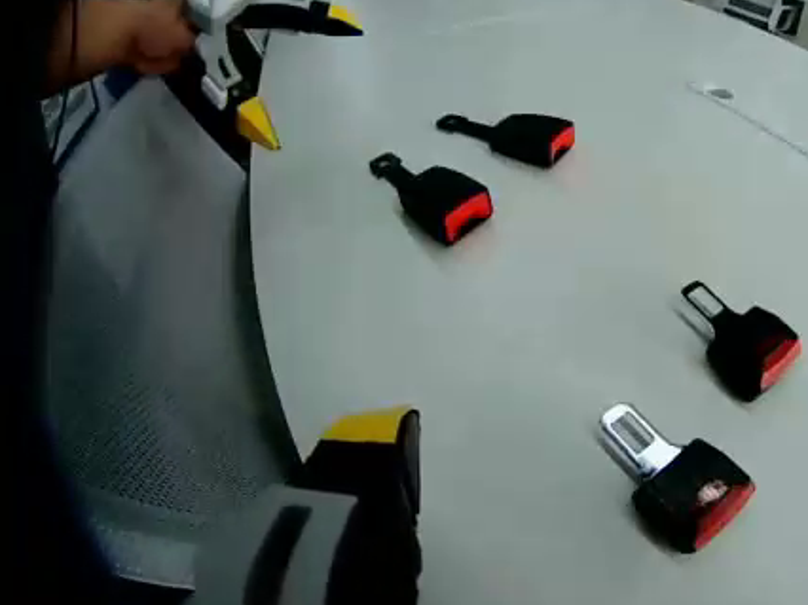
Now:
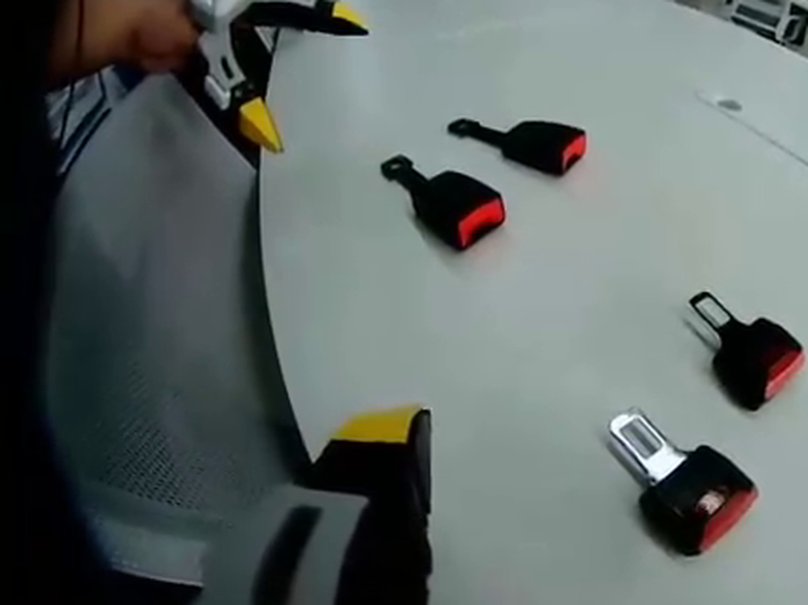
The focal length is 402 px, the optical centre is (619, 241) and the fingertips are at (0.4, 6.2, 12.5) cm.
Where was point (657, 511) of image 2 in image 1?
[650, 507]
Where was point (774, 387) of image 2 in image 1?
[770, 378]
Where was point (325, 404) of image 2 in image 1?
[317, 403]
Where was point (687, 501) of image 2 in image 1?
[681, 497]
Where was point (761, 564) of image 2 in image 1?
[760, 561]
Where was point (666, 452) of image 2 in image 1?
[659, 446]
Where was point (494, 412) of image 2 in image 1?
[484, 407]
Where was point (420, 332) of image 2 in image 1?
[408, 328]
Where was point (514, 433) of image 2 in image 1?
[505, 428]
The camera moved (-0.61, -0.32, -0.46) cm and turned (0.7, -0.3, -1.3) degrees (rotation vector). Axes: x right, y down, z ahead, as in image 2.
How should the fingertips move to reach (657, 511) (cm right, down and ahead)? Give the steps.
Match in image 1: (650, 507)
Lens distortion: too large to triangulate
Depth by eye ≈ 16.7 cm
Right of the camera ≈ 1.9 cm
Down from the camera ≈ 13.4 cm
From the fingertips = (right, down, depth) − fingertips = (1.9, 13.4, 16.7) − (0.4, 6.2, 12.5) = (1.5, 7.2, 4.2) cm
If I closed now, would that point be between the fingertips? no
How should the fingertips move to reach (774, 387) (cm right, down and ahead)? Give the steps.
Match in image 1: (770, 378)
Lens distortion: too large to triangulate
Depth by eye ≈ 22.1 cm
Right of the camera ≈ 9.5 cm
Down from the camera ≈ 8.9 cm
From the fingertips = (right, down, depth) − fingertips = (9.5, 8.9, 22.1) − (0.4, 6.2, 12.5) = (9.1, 2.7, 9.6) cm
If I closed now, would that point be between the fingertips? no
